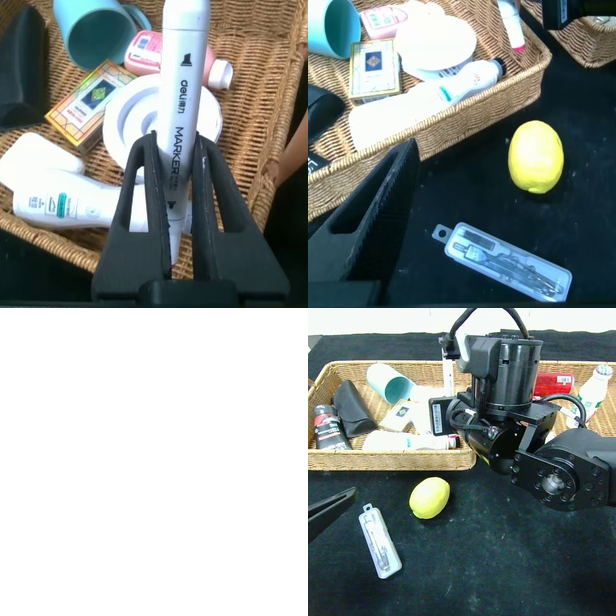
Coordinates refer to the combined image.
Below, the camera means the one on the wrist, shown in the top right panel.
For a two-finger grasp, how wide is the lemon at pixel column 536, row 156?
2.3 in
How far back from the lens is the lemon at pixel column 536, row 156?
11.0 in
